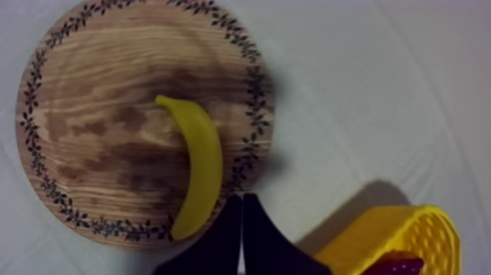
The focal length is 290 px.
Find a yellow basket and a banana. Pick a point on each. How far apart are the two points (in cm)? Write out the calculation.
Yellow basket: pixel (370, 240), depth ≈ 24.7 cm
Banana: pixel (191, 118), depth ≈ 26.5 cm
Gap in the image plane ≈ 20.9 cm
Depth gap = 26.5 - 24.7 = 1.8 cm
Total distance = sqrt(gap in the image plane^2 + depth gap^2) = sqrt(20.9^2 + 1.8^2) = 21.0 cm
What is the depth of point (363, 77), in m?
0.346
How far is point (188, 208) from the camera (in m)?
0.257
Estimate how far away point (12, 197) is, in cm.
24.0
